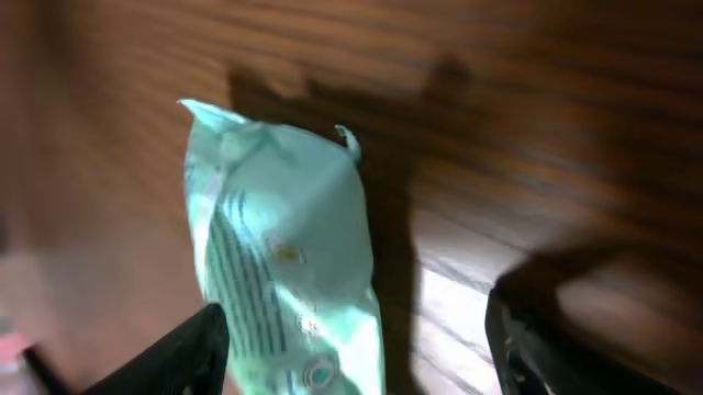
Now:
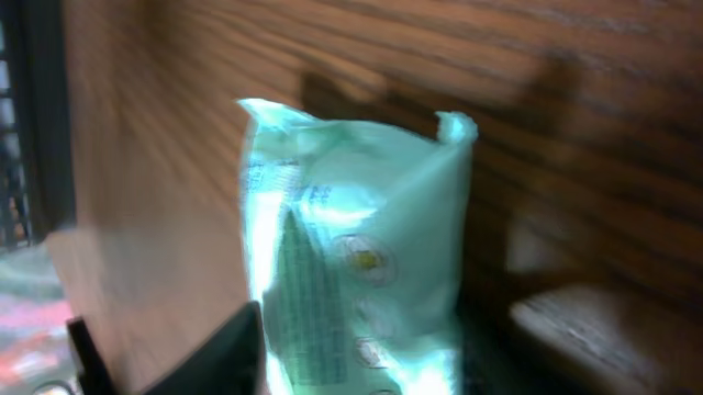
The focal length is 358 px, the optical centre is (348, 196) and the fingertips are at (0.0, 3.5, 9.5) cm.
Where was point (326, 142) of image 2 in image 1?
[248, 148]
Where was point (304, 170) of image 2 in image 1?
[225, 177]
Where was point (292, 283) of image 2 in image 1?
[227, 271]
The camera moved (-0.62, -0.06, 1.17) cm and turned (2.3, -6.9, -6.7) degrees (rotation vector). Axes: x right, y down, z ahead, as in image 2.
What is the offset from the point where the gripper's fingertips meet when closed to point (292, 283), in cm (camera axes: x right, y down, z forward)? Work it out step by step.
Match in image 1: (227, 271)
Lens distortion: small, but the point shifts too little to triangulate reliably
Depth by eye ~ 8.0 cm
Right of the camera = (x - centre x) * depth / focal length = (292 - 348) * 8.0 / 358 = -1.3 cm
Down from the camera = (y - centre y) * depth / focal length = (283 - 196) * 8.0 / 358 = 1.9 cm
Offset = (right, down, depth) - fingertips = (-1.3, 1.9, 8.0) - (0.0, 3.5, 9.5) = (-1.3, -1.6, -1.5) cm
Between the fingers? no
